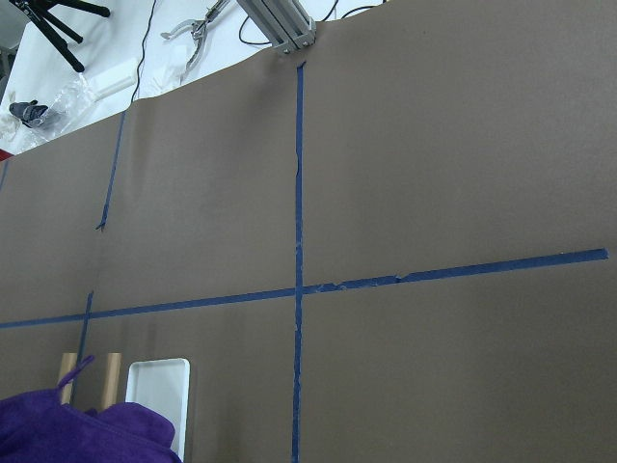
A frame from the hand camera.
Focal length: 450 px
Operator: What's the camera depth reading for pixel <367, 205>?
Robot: 54.1 cm
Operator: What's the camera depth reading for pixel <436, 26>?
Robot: 57.5 cm
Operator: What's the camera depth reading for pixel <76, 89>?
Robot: 113.4 cm
